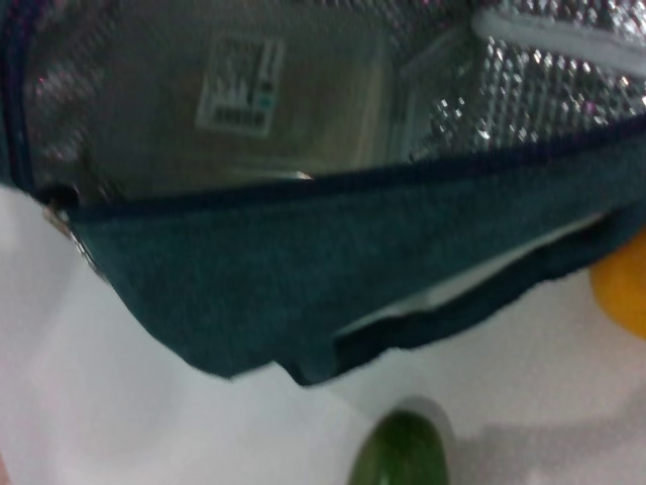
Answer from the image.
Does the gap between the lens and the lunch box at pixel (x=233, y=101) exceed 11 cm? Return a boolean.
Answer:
True
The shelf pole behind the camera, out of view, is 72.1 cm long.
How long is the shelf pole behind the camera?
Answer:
The shelf pole is 72.1 cm long.
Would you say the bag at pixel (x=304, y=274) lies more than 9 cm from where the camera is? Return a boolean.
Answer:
True
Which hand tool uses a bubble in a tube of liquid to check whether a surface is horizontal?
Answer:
A spirit level
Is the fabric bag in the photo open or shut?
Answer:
Open
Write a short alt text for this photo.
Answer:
A teal insulated bag with a silver lining lies open on a white surface, with a labelled container inside.
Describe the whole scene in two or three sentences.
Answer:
An open dark teal fabric bag with a shiny silver lining rests on a white surface, and a clear container with a printed label sits inside it. A dark green, rounded object is partly visible at the bottom of the photo, and part of a yellow-orange object shows at the right edge.
